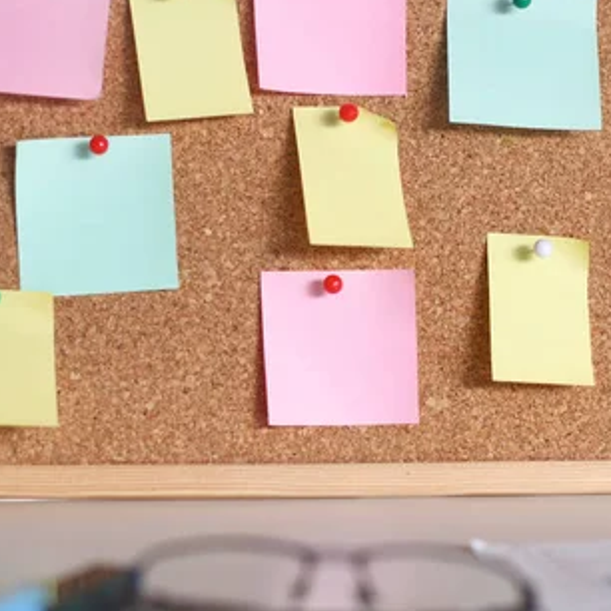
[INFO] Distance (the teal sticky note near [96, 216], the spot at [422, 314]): 16.6 cm
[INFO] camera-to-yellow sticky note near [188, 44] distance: 95.3 cm
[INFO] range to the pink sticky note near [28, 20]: 94.9 cm
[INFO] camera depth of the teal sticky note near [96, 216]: 95.1 cm
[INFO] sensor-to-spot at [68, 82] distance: 94.6 cm
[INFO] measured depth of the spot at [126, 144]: 95.2 cm
